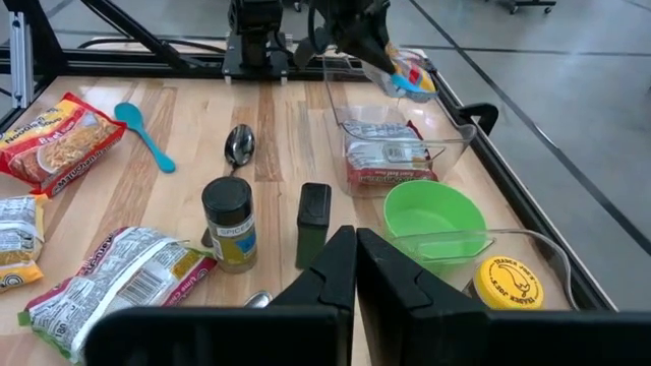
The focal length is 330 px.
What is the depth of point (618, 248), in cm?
160.7
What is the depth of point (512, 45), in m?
3.462
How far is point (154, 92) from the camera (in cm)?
60.0
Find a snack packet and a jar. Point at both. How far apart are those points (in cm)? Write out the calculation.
Snack packet: at (53, 147), depth ≈ 40.9 cm
Jar: at (505, 285), depth ≈ 24.7 cm
Difference in the image plane ≈ 49.1 cm
Depth difference = 40.9 - 24.7 = 16.2 cm
Straight-line distance = √(difference in the image plane² + depth difference²) = √(49.1² + 16.2²) = 51.7 cm
